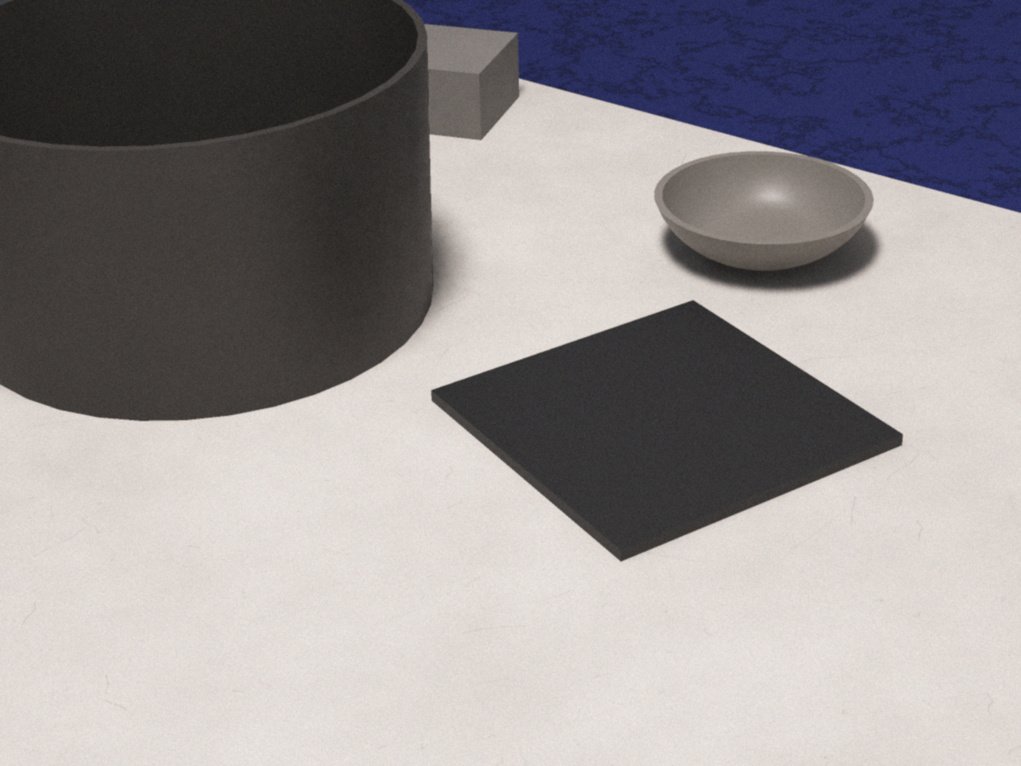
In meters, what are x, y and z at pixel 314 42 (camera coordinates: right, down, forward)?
(-0.073, -0.127, 0.688)

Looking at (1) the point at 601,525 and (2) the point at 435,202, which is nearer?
(1) the point at 601,525

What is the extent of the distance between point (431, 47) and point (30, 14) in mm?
187

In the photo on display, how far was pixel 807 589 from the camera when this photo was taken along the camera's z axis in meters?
0.508

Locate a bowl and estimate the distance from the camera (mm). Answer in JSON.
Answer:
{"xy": [763, 208], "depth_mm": 703}

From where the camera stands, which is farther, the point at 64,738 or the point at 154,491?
the point at 154,491

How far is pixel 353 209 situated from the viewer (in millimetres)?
582

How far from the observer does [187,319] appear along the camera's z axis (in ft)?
1.879

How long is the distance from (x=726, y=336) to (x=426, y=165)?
0.381 feet

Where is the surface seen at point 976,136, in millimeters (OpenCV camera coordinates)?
(721, -381, 2864)

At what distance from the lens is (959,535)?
52.7cm

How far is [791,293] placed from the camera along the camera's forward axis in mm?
654

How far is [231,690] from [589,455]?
0.456ft

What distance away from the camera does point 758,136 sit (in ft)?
9.471

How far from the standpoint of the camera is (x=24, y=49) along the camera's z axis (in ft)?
2.190

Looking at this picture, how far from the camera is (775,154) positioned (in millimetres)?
705

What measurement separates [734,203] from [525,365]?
14.0cm

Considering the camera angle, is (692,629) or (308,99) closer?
(692,629)
